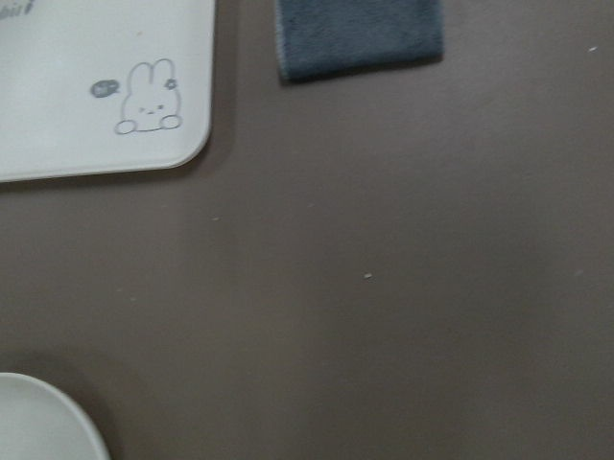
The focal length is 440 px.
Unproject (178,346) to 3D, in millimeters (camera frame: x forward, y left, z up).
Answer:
(329, 96, -88)

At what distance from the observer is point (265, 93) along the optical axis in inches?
13.69

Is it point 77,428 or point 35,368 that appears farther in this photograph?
point 35,368

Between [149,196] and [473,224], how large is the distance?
0.808 feet

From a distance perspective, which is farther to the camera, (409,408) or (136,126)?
(136,126)

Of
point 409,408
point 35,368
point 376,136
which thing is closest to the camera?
point 409,408

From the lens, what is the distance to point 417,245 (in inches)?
11.94

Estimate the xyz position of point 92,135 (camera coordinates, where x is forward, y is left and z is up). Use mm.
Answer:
(375, 182, 79)

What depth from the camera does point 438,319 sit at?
0.29 metres

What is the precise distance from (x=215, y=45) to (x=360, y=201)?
0.18 m

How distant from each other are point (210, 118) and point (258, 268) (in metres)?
0.13

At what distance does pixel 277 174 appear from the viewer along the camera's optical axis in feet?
1.10

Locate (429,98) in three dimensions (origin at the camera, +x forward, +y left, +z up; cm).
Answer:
(31.8, -8.7, 9.4)

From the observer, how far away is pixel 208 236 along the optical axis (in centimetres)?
33.9

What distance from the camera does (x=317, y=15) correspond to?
1.103 ft

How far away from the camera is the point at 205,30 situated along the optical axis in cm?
36.8

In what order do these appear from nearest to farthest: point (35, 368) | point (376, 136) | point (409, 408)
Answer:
point (409, 408) → point (376, 136) → point (35, 368)

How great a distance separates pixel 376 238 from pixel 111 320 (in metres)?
0.21

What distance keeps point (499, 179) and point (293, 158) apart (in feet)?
0.48

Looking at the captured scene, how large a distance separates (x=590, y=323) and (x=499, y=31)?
0.21 meters

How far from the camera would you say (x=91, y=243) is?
0.36 metres

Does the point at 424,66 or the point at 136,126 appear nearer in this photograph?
the point at 424,66

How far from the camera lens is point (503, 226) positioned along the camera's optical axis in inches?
11.53
